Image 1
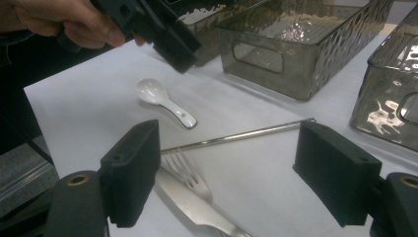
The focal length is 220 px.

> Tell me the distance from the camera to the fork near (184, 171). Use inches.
8.9
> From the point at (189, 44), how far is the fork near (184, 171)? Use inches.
5.8
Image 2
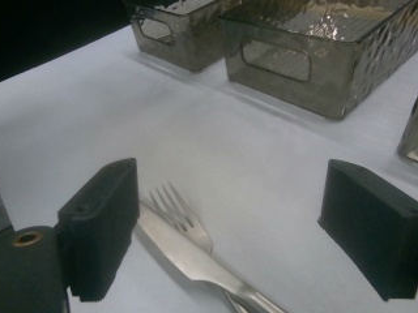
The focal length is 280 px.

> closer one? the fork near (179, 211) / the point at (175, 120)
fork near (179, 211)
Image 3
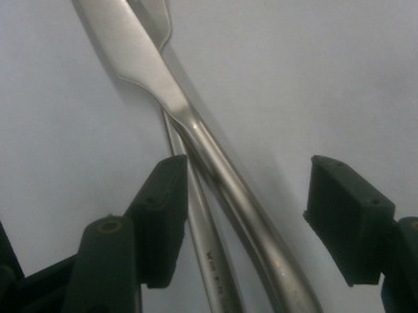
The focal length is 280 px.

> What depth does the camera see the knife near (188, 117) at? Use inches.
5.0
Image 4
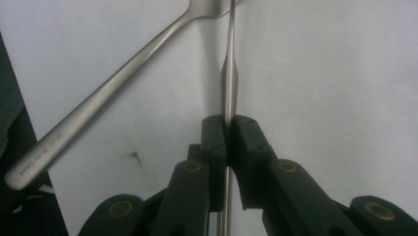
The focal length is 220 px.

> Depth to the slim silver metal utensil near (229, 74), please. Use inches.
4.6
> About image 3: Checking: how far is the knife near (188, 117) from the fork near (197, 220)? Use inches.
1.8
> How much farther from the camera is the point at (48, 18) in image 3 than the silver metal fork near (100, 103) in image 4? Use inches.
1.0
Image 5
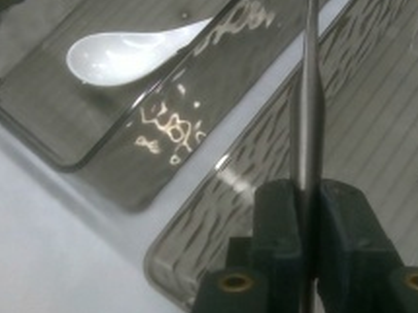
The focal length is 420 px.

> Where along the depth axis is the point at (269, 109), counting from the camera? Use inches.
7.3
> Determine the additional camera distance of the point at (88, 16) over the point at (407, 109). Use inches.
3.2
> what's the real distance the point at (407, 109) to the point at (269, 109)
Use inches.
4.4
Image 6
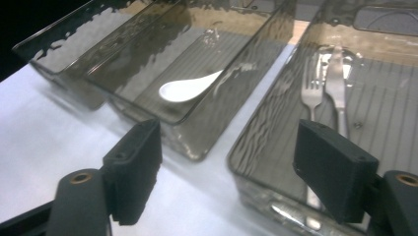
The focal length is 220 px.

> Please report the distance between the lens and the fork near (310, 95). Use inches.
10.2
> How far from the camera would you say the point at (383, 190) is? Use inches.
2.4
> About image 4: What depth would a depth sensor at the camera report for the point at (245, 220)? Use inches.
4.8
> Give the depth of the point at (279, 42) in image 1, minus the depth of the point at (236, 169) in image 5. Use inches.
2.0
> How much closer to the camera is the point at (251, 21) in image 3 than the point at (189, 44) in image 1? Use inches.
4.8
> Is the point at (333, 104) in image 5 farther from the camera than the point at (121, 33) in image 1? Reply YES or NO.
YES
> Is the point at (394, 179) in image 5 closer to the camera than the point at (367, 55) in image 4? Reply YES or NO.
NO
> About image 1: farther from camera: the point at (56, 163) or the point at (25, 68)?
point at (25, 68)
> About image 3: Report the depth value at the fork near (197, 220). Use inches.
5.0
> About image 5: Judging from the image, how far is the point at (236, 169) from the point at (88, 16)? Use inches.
7.8
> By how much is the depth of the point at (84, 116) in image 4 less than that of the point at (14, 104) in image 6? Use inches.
10.2
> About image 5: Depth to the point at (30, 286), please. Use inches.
10.1
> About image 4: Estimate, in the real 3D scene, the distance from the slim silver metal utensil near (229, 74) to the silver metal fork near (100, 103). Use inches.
2.8
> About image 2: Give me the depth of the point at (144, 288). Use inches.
7.3
